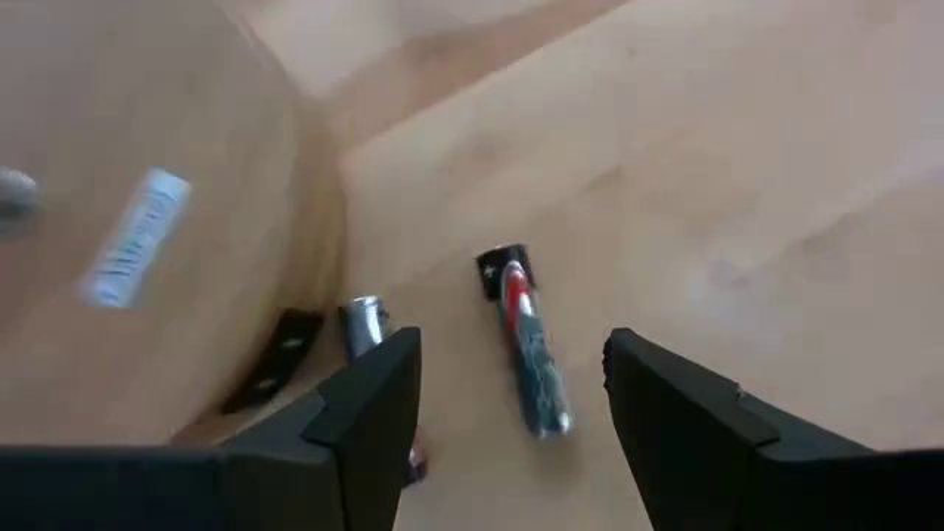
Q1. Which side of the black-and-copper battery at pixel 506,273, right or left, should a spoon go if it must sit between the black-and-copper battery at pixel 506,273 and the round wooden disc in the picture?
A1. left

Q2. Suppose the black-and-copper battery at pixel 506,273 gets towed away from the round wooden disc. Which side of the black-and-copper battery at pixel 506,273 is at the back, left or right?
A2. left

